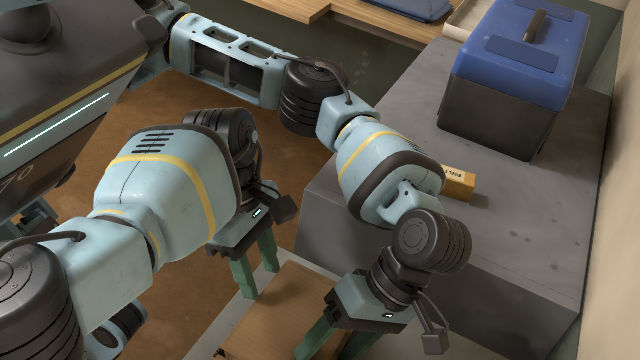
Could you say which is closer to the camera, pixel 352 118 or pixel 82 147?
pixel 352 118

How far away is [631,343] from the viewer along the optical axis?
0.579 metres

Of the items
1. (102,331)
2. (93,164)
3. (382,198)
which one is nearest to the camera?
(382,198)

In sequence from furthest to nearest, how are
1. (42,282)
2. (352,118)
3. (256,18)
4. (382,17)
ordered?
(256,18) > (382,17) > (352,118) > (42,282)

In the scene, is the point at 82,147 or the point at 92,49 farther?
the point at 82,147

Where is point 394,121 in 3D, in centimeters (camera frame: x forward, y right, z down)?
(110.5, 14.8, -11.6)

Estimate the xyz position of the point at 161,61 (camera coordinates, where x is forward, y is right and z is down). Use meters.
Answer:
(0.875, -0.249, -0.186)

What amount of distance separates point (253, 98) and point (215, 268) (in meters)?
1.153

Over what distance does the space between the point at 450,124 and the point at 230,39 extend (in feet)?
5.765

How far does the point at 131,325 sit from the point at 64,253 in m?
0.818

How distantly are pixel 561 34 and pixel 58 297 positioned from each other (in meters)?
1.051

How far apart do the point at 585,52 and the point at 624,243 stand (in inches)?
55.67

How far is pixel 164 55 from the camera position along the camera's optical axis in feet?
2.853

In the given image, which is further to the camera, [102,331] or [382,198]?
[102,331]

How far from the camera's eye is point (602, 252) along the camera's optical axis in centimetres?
83.6

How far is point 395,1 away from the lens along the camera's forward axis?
69.93 inches

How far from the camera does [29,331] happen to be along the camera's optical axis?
0.365 meters

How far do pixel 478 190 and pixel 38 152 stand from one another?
0.698 m

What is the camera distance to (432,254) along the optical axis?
602 millimetres

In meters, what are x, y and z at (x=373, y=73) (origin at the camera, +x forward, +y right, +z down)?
(2.372, 0.228, -0.454)

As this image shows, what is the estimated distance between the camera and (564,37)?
1101 mm

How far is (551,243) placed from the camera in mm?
901

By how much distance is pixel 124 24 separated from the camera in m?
0.730
